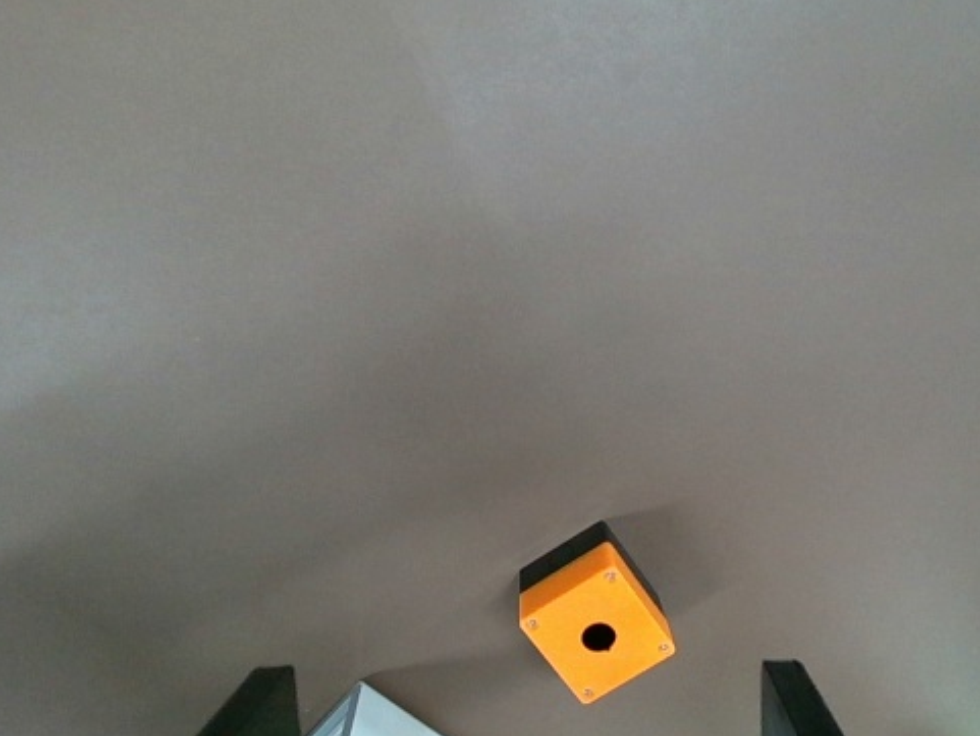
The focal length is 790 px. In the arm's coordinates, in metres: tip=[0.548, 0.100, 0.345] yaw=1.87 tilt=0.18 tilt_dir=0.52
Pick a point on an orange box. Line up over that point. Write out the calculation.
Orange box: at (587, 608)
Where the gripper would land: (535, 322)
Gap right in the image: about 0.029 m
Gap up in the image: about -0.170 m
Image right, in the arm's axes = (cos(yaw), sin(yaw)) = (cos(1.87), sin(1.87)) = (-0.295, 0.956)
Image up, in the arm's axes = (-sin(yaw), cos(yaw)) = (-0.956, -0.295)
Move = gap right * image right + gap up * image up = 0.029 * (-0.295, 0.956) + (-0.170) * (-0.956, -0.295) = (0.154, 0.078) m
Goal = tip + move = (0.548, 0.100) + (0.154, 0.078) = (0.702, 0.178) m
Length of the move = sqrt(0.154^2 + 0.078^2) = 0.173 m
Already lined up (within 0.02 m)? 0.173 >= 0.02, so no
